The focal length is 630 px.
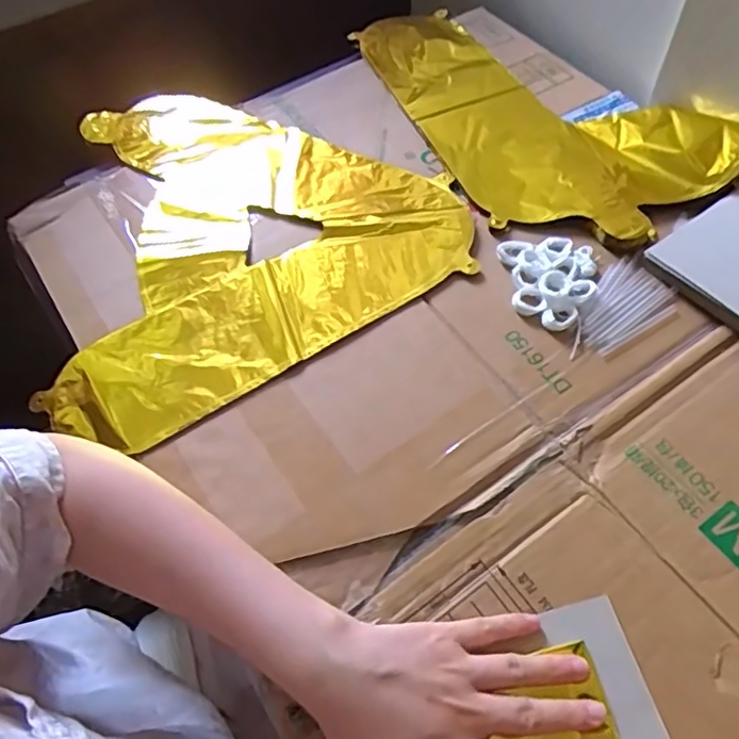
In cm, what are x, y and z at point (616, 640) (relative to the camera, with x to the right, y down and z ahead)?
(14.5, 16.0, 37.3)

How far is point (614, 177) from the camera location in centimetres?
57.7

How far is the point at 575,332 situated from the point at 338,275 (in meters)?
0.20

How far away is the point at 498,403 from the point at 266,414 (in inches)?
6.77

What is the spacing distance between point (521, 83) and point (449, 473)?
17.96 inches

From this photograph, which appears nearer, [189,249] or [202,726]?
[202,726]

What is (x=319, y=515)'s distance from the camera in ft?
1.40

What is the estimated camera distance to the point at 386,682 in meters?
0.34

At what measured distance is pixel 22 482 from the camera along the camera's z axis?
0.34 meters

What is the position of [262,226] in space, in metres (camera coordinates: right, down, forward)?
(-0.098, -0.131, 0.579)

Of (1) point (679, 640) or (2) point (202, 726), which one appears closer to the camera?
(1) point (679, 640)

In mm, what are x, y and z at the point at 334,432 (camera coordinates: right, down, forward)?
(-25, 46, 462)

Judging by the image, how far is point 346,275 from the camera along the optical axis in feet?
1.73

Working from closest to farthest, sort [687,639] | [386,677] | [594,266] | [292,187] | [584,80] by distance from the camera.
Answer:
1. [386,677]
2. [687,639]
3. [594,266]
4. [292,187]
5. [584,80]

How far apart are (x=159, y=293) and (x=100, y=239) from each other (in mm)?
109

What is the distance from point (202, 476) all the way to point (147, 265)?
211 mm

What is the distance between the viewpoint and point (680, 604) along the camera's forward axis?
0.38m

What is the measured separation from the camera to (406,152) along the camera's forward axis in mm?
623

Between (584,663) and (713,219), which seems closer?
(584,663)

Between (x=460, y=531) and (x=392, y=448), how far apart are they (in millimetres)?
75

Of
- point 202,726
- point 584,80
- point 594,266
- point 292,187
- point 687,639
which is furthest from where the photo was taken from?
point 584,80

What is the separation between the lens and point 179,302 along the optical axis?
52.8cm

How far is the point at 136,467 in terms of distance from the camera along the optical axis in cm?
39.2
